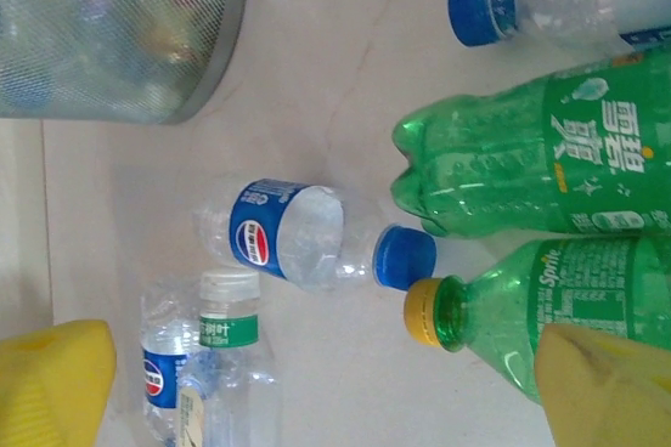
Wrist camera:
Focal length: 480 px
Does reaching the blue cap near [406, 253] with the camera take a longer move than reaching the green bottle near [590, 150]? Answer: yes
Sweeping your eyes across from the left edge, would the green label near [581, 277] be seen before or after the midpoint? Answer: after
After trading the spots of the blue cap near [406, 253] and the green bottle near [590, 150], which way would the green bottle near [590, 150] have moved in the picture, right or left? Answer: left
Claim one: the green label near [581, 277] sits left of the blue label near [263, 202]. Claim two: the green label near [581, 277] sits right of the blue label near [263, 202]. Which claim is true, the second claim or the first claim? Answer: the second claim
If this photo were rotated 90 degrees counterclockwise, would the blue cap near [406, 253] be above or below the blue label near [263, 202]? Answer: above
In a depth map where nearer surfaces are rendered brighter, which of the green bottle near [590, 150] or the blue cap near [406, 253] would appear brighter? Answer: the green bottle
